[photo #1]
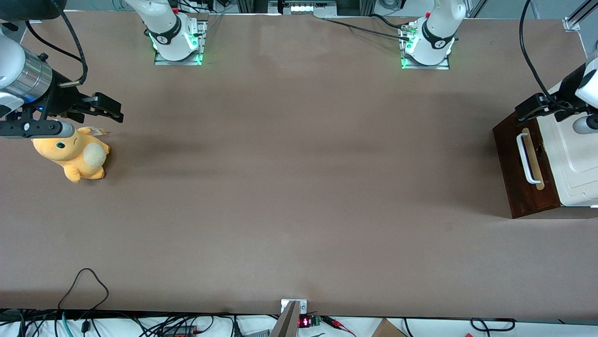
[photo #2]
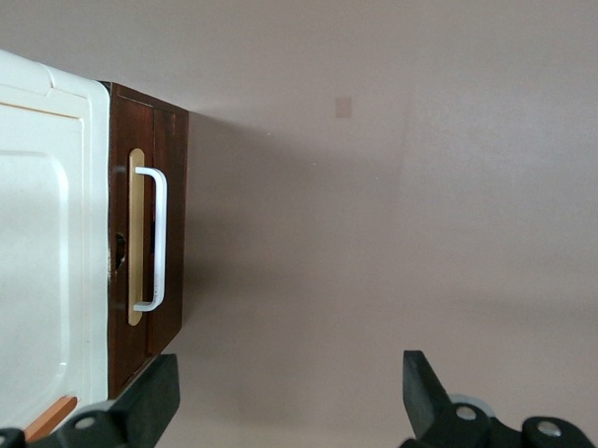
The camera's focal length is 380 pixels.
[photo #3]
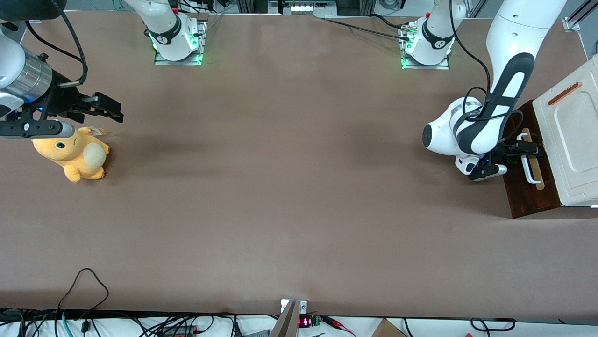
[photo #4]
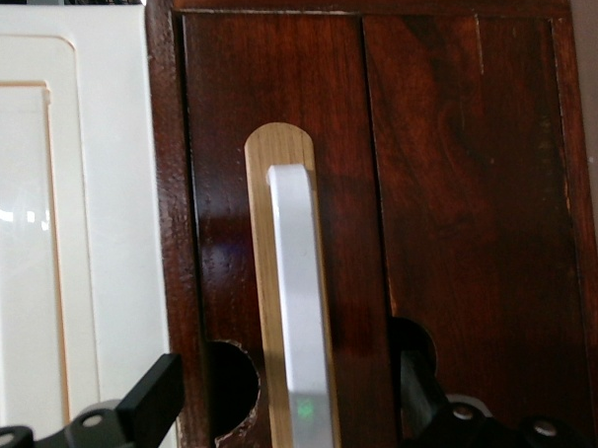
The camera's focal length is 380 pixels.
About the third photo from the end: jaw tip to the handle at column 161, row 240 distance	13.0 inches
